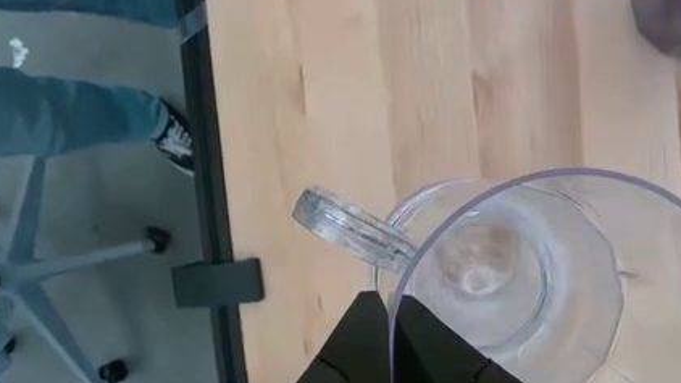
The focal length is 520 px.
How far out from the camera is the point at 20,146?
81.4cm

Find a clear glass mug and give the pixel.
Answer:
[568,303]

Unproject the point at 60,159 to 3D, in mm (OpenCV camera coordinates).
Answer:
(-718, -81, 1350)

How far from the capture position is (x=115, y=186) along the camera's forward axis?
51.30 inches

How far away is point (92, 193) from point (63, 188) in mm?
90

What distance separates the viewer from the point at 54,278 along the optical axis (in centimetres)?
135.8

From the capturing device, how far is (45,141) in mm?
866

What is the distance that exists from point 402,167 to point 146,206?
1.11 meters

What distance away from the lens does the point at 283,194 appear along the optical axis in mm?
307

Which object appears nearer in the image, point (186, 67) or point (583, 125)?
point (583, 125)

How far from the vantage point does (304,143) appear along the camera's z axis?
11.91 inches

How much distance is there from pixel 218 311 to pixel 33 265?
111.5 centimetres

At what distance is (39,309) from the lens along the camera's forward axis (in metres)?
1.22

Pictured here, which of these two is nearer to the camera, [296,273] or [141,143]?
[296,273]

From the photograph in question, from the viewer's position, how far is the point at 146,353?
1.29 m

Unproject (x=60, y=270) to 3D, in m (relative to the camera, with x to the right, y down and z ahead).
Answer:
(-0.671, 0.190, 1.243)

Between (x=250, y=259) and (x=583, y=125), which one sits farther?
(x=250, y=259)

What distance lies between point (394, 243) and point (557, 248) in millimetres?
51
